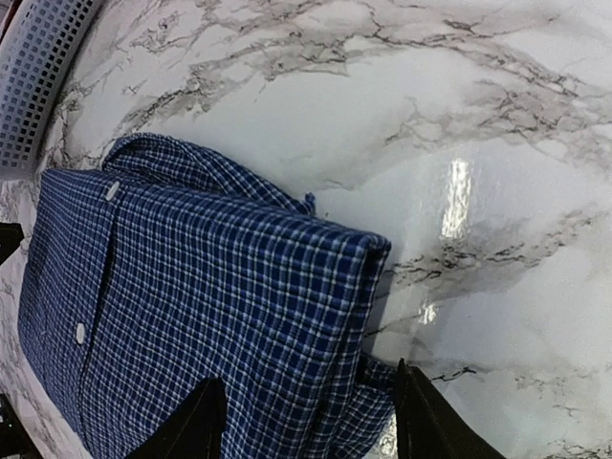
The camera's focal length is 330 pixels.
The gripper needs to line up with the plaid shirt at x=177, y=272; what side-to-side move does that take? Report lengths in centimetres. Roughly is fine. Maybe 5 cm to the left.
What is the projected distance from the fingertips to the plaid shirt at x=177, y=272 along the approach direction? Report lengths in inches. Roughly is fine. 2 in from the fingertips.
